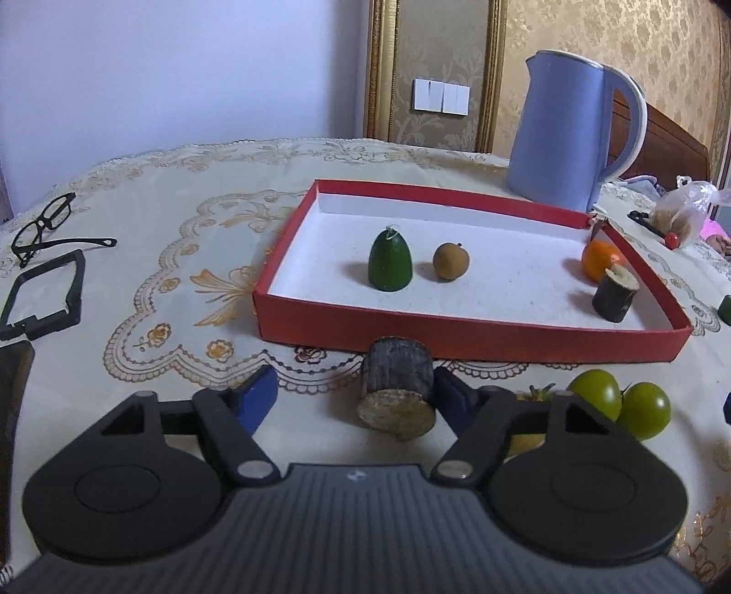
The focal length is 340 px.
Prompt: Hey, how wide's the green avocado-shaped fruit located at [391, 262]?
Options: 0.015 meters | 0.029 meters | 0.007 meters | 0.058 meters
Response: 0.029 meters

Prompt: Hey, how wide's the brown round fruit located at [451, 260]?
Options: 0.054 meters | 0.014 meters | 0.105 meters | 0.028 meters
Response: 0.028 meters

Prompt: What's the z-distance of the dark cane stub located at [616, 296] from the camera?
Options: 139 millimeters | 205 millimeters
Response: 205 millimeters

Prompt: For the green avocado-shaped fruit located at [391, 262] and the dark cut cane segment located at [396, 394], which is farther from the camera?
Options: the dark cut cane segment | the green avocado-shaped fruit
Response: the green avocado-shaped fruit

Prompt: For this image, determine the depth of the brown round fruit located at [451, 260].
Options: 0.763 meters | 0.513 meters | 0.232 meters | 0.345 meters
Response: 0.232 meters

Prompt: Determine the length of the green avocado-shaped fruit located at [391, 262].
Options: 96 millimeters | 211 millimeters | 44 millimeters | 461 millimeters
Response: 44 millimeters

